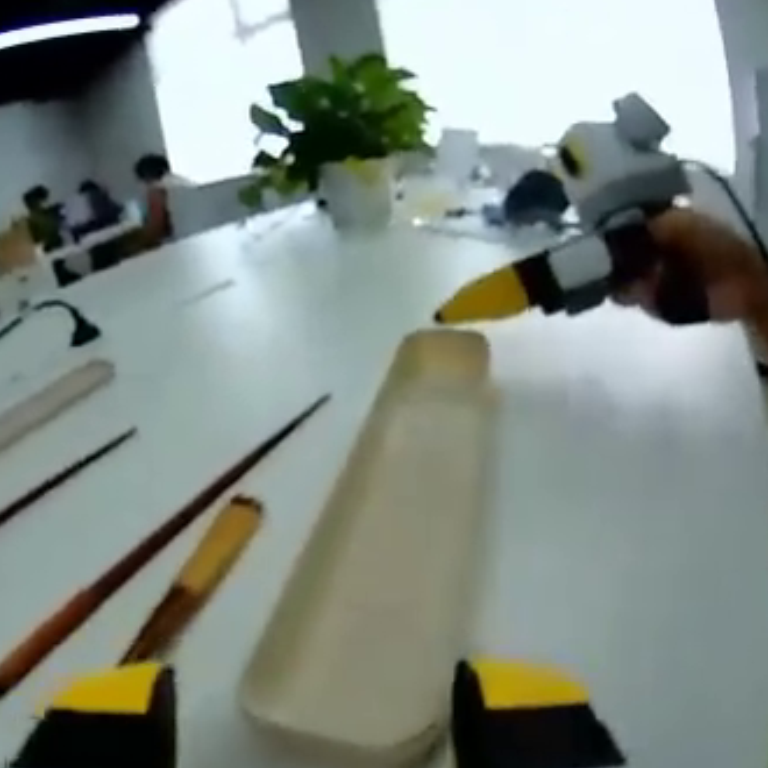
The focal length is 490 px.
<question>What gripper opening do I need for the pale tray near [347, 673] (centimetres)? Just the number.</question>
<answer>6</answer>
<question>Give me the depth of the potted plant near [343, 122]. Report lengths in centimetres. Just the number.</question>
<answer>77</answer>
